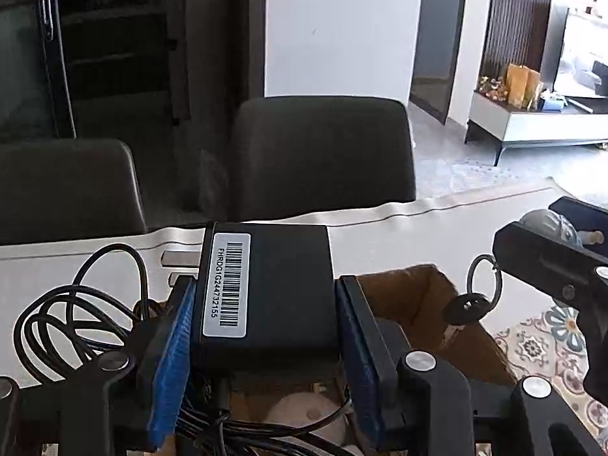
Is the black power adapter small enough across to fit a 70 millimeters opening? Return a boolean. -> true
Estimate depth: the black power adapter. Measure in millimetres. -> 121 millimeters
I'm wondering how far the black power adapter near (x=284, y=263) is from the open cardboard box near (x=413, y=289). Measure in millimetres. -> 233 millimeters
